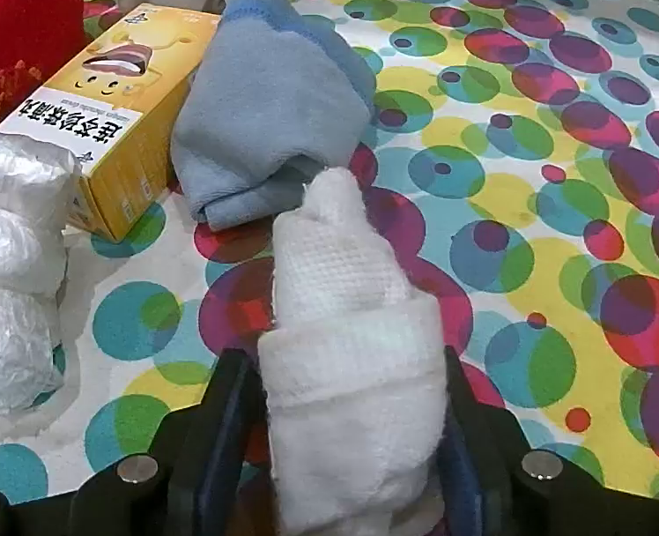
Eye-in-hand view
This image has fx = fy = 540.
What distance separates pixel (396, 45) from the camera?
About 21 centimeters.
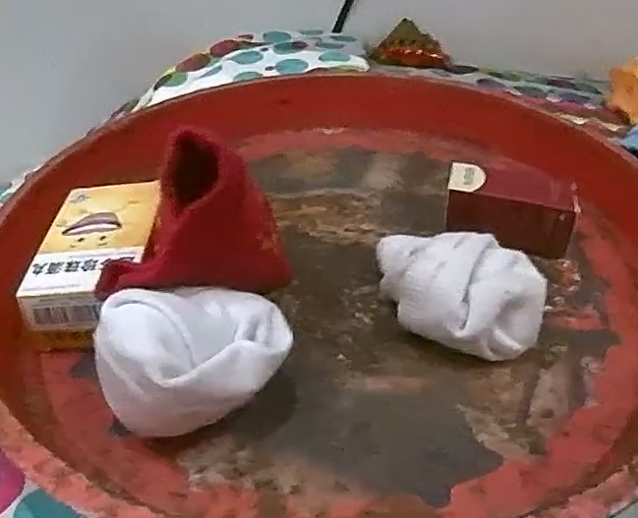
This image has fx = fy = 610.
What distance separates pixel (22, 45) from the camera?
About 57 centimeters.
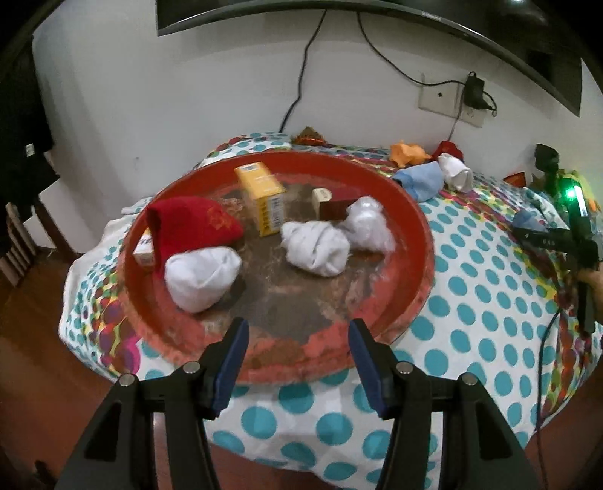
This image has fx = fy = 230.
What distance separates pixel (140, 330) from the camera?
About 13 centimeters.
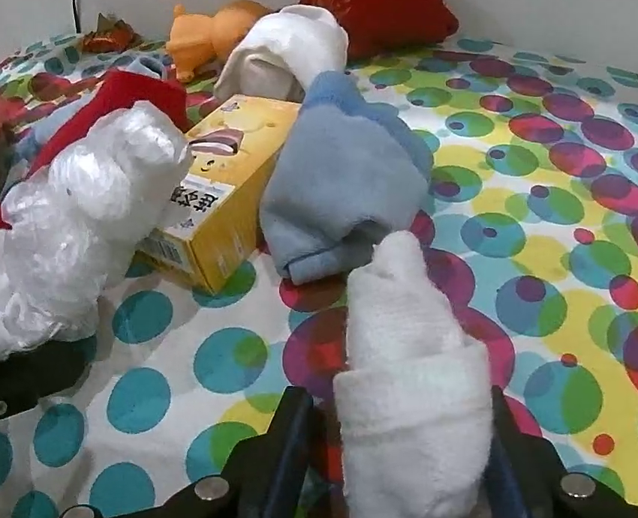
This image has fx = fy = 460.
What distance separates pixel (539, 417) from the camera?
About 11 centimeters.
